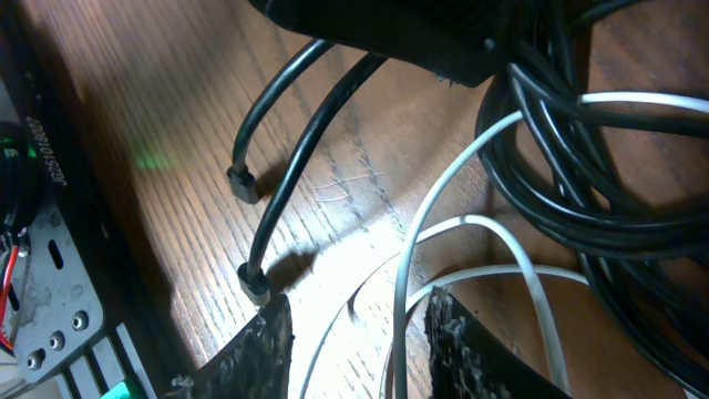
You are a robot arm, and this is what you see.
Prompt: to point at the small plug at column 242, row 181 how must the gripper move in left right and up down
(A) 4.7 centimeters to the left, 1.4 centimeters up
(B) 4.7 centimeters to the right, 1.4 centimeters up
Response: A

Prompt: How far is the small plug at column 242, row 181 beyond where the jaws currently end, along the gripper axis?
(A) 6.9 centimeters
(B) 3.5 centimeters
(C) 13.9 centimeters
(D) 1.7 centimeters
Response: A

